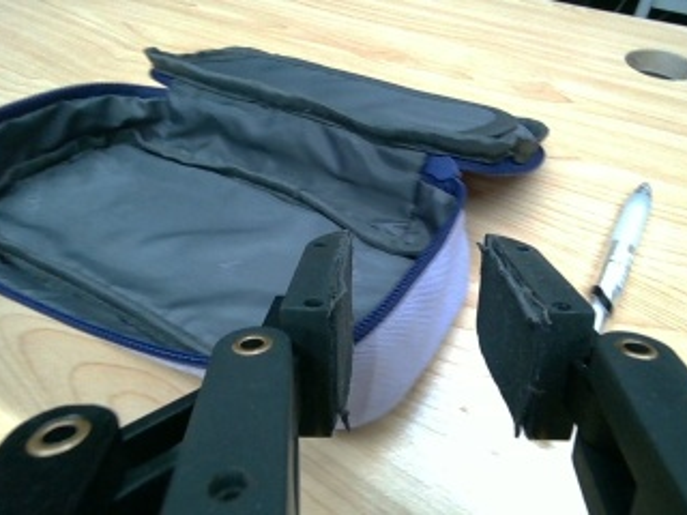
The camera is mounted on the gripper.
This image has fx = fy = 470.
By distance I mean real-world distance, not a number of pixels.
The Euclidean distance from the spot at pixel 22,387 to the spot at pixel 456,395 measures 6 inches.
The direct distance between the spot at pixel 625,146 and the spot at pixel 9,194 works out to 13 inches.
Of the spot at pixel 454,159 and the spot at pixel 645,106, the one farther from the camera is the spot at pixel 645,106.
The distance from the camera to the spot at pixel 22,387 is 7 inches.
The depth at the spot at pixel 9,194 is 9 inches.
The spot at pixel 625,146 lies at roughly 10 inches from the camera.
